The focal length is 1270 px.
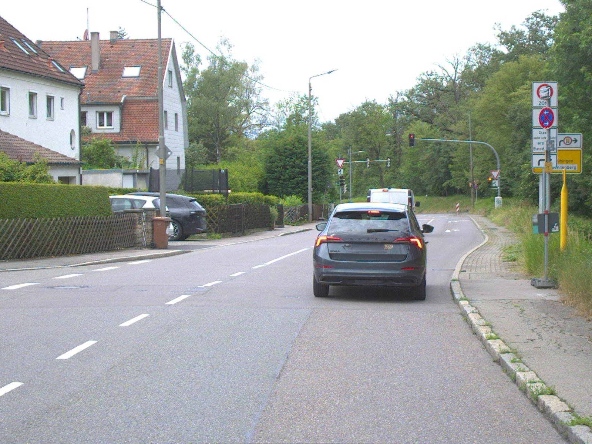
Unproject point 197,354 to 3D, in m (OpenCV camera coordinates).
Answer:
(-0.98, 1.30, 12.51)

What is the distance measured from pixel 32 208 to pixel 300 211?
4187 cm

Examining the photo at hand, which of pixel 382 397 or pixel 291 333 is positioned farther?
pixel 291 333

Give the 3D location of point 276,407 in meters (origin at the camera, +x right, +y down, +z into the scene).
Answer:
(-0.14, 1.37, 9.39)

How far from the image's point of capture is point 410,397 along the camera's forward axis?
32.5ft

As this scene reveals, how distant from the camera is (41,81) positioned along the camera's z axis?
56858 mm

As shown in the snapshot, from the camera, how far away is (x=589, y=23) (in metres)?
44.6

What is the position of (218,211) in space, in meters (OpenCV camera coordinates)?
(-2.94, -0.38, 47.88)

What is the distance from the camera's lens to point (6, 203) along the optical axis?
2911 cm

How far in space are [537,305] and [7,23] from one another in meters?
47.0

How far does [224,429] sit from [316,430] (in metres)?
0.63

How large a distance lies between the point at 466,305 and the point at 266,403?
9.25 m

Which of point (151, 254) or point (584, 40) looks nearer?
point (151, 254)

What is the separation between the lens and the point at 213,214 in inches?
1775

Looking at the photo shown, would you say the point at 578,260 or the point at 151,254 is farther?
the point at 151,254

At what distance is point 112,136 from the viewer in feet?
248

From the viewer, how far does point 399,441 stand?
26.6ft

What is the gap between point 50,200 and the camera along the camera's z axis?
101 ft

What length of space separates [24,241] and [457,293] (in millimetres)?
12308

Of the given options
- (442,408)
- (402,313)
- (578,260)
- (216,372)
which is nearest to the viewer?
(442,408)

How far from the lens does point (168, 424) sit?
8653 mm

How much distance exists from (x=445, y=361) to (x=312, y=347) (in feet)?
5.20

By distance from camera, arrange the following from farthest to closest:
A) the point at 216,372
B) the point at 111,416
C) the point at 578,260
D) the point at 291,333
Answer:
the point at 578,260
the point at 291,333
the point at 216,372
the point at 111,416
